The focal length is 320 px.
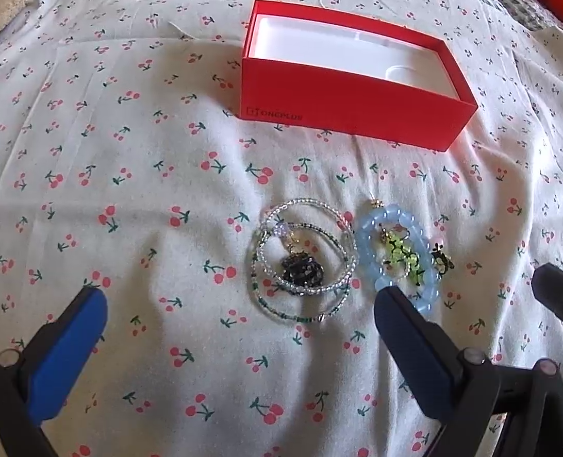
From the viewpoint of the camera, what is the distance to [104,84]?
221 mm

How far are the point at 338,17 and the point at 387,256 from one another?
197 millimetres

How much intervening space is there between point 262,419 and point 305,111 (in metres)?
0.199

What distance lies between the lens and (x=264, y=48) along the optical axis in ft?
0.698

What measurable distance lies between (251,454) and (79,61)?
0.353 metres

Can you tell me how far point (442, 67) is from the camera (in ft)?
0.757

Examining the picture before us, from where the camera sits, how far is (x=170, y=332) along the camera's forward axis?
0.498 ft

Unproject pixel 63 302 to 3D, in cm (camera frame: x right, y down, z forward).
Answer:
(-13.0, 4.9, 15.6)

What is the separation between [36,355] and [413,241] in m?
0.211

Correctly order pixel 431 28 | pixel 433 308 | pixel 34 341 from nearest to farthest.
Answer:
pixel 34 341
pixel 433 308
pixel 431 28

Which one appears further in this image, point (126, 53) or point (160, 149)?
point (126, 53)

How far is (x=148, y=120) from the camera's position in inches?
8.20

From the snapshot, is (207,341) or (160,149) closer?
(207,341)

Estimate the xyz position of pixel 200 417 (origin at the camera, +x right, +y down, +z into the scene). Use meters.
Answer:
(-0.038, 0.100, 0.142)

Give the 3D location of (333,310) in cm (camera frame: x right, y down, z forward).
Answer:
(3.1, 4.8, 17.9)

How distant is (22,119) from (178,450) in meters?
0.296

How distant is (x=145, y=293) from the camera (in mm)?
161

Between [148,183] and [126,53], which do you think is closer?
[148,183]

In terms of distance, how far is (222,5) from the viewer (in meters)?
0.263

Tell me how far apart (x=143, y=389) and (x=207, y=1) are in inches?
13.85

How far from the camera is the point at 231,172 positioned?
199 mm

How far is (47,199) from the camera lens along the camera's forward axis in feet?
0.584

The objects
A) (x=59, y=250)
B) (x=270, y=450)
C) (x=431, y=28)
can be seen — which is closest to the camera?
(x=270, y=450)
